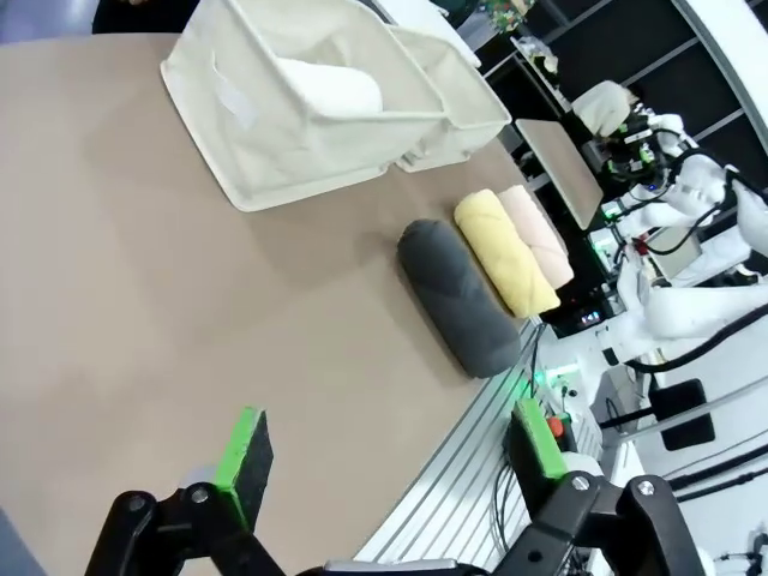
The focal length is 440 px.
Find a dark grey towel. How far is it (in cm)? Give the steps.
Pixel: (475, 327)
Endpoints: (411, 224), (503, 370)
Size in the image = √((503 - 411)² + (370 - 224)²) = 173 px
True size ≈ 20.3 cm
Distance from the camera = focal length × true size / size in the image = 440 × 20.3 / 173 = 51.6 cm
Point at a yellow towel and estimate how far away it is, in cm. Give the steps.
Pixel: (508, 261)
Endpoints: (468, 195), (539, 312)
Size in the image = √((539 - 468)² + (312 - 195)²) = 137 px
True size ≈ 21.4 cm
Distance from the camera = focal length × true size / size in the image = 440 × 21.4 / 137 = 68.7 cm
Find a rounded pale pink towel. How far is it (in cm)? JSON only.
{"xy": [537, 233], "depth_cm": 77.9}
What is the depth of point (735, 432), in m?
2.058
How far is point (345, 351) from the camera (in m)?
0.423
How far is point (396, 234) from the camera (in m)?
0.565
